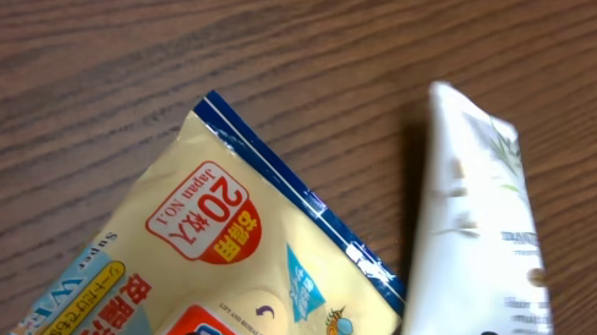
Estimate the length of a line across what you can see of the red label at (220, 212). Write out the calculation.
True size ≈ 3.4 cm
Opposite edges: (183, 255), (243, 187)
Size in the image = √((243 − 183)² + (255 − 187)²) = 91 px
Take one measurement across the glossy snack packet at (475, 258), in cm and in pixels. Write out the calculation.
True size ≈ 5.7 cm
Opposite edges: (412, 258), (540, 258)
Size in the image = 540 − 412 = 128 px
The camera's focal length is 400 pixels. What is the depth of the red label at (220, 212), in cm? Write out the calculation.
Depth = focal length × true size ÷ size in the image = 400 × 3.4 ÷ 91 = 14.9 cm
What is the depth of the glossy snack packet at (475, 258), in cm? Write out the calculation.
Depth = focal length × true size ÷ size in the image = 400 × 5.7 ÷ 128 = 17.8 cm
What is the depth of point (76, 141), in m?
0.152
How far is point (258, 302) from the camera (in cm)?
13.6
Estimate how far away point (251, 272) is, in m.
0.138
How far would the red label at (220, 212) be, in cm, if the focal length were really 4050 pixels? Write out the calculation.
Depth = focal length × true size ÷ size in the image = 4050 × 3.4 ÷ 91 = 151.3 cm
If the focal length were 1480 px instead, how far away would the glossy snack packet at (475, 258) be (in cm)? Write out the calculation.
Depth = focal length × true size ÷ size in the image = 1480 × 5.7 ÷ 128 = 65.9 cm
